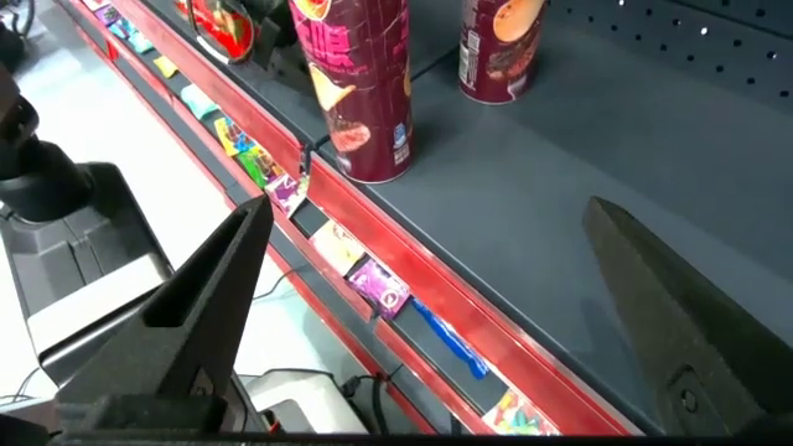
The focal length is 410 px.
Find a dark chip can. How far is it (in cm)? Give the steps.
Position in the image: (499, 39)
Opposite edges: (459, 47), (535, 53)
Span in pixels = √((535 - 459)² + (53 - 47)²) = 76 px
True span ≈ 6.0 cm
Depth = focal length × true span / span in pixels = 410 × 6.0 / 76 = 32.4 cm
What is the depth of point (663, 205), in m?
0.292
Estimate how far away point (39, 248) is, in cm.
54.4
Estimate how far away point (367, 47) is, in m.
0.224
